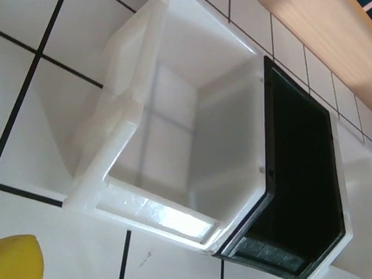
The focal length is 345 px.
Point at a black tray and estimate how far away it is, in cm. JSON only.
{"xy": [299, 176], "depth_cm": 37.4}
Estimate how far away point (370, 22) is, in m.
0.59
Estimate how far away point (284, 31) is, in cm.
58.4
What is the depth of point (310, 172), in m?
0.37
